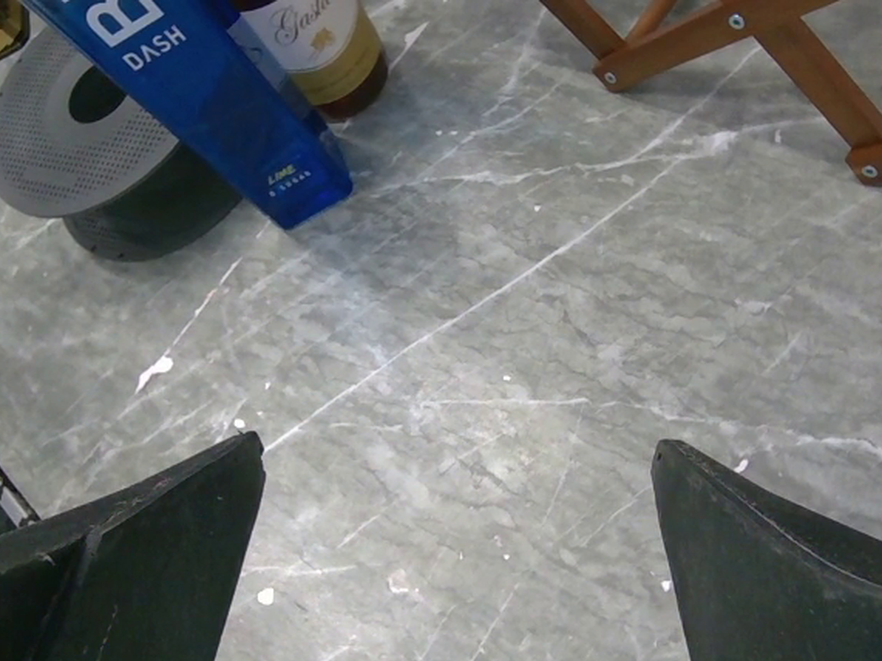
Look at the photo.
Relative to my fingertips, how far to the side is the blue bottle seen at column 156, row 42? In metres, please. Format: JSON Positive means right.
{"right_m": -0.147}
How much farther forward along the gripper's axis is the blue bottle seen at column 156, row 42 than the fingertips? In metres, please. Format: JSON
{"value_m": 0.234}
